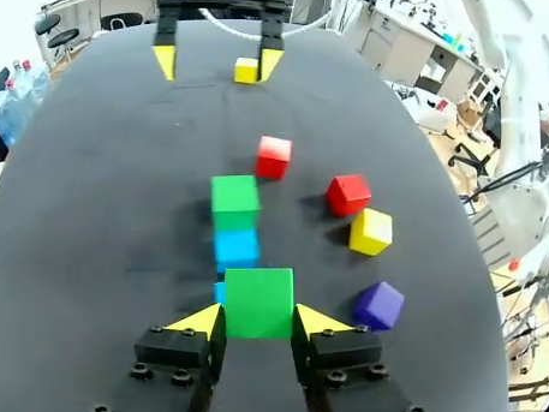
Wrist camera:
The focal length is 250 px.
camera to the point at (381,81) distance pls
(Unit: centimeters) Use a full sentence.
The distance from the camera to the point at (381,81) is 46.6 cm.
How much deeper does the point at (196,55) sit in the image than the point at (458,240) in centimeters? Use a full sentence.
The camera's distance to the point at (196,55) is greater than its distance to the point at (458,240) by 11.8 cm.
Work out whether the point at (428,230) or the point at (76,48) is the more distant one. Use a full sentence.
Ranking the point at (428,230) and the point at (76,48) by depth, the farther comes out as the point at (76,48).
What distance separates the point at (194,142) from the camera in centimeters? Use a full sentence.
Along the camera's viewing axis, the point at (194,142) is 27.4 cm out.
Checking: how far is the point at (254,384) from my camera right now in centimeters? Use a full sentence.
Along the camera's viewing axis, the point at (254,384) is 15.8 cm out.
